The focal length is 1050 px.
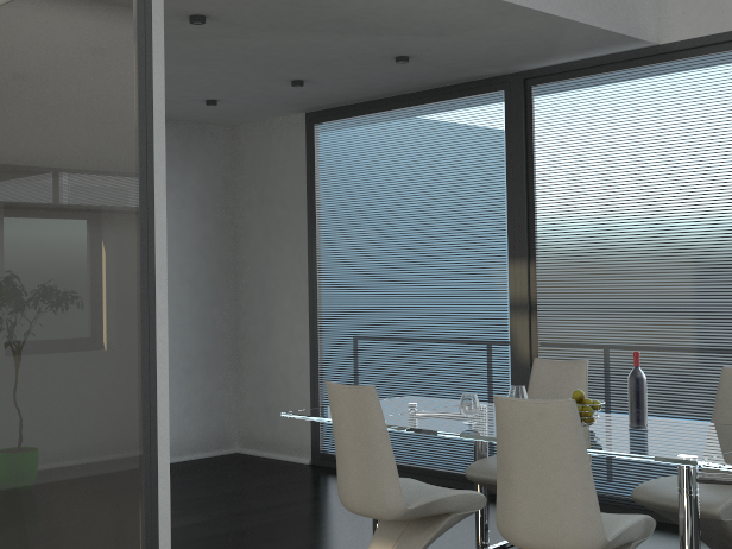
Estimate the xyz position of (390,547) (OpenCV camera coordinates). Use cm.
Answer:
(10, 117, 456)

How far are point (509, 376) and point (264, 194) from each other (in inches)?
108

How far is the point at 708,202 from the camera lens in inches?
230

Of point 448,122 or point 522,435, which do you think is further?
point 448,122

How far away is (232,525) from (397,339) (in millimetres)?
1962

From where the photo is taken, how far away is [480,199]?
6.94 m

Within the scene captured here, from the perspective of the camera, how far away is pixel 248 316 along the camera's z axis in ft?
28.3

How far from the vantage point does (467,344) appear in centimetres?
700

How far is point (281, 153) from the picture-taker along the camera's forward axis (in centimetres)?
832

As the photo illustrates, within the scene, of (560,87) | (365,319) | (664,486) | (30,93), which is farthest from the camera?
(365,319)

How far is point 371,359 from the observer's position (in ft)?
25.1

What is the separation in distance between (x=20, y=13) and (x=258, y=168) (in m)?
5.14

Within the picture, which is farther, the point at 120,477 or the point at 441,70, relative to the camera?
the point at 441,70

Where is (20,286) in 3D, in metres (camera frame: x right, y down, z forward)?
(-1.11, 0.04, 3.37)

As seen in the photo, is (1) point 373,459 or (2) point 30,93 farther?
(1) point 373,459

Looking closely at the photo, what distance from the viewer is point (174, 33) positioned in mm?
5462

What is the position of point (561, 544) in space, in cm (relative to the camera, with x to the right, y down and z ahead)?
(69, 96, 378)

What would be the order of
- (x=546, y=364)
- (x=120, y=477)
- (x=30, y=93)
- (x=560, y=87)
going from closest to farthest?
(x=30, y=93) → (x=120, y=477) → (x=546, y=364) → (x=560, y=87)

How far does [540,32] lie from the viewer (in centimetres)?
564

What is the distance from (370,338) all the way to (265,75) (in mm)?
2101

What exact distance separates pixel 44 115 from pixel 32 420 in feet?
3.27

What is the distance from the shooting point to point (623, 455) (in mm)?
3931

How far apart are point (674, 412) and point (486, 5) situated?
2.55 meters
